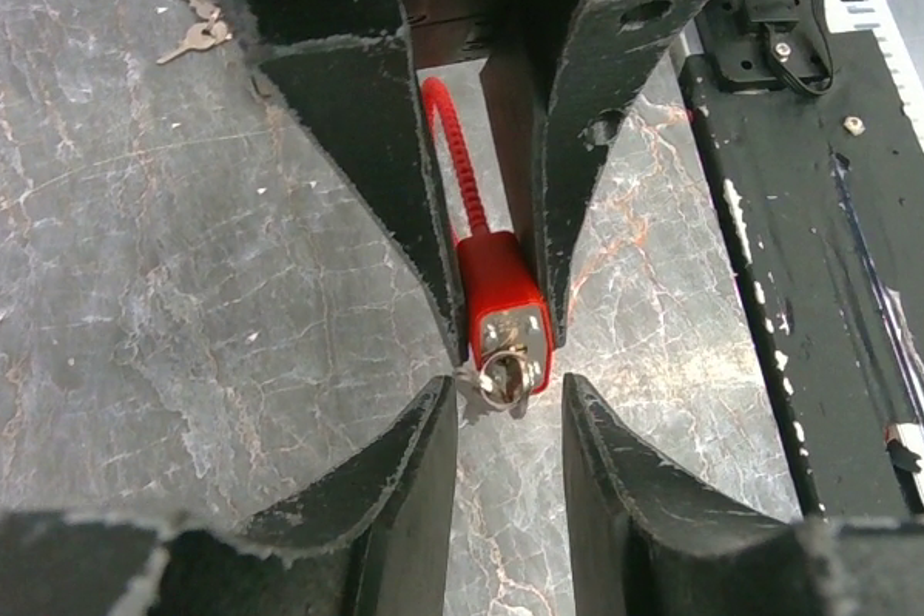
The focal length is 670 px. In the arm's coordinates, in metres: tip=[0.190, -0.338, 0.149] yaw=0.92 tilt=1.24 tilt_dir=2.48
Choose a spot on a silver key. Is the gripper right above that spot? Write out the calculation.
Silver key: at (199, 39)
Spot straight below the gripper: (506, 403)
Offset right in the image: about -0.155 m
Offset up in the image: about 0.215 m
Image right, in the arm's axes = (cos(yaw), sin(yaw)) = (cos(0.92), sin(0.92)) = (0.606, 0.796)
Image up, in the arm's axes = (-sin(yaw), cos(yaw)) = (-0.796, 0.606)
Move = offset right * image right + offset up * image up = -0.155 * (0.606, 0.796) + 0.215 * (-0.796, 0.606) = (-0.265, 0.007) m
New position = tip + move = (0.190, -0.338) + (-0.265, 0.007) = (-0.075, -0.331) m
Length of the move = sqrt((-0.265)^2 + 0.007^2) = 0.265 m
Lined up (within 0.02 m)? 0.265 >= 0.02, so no
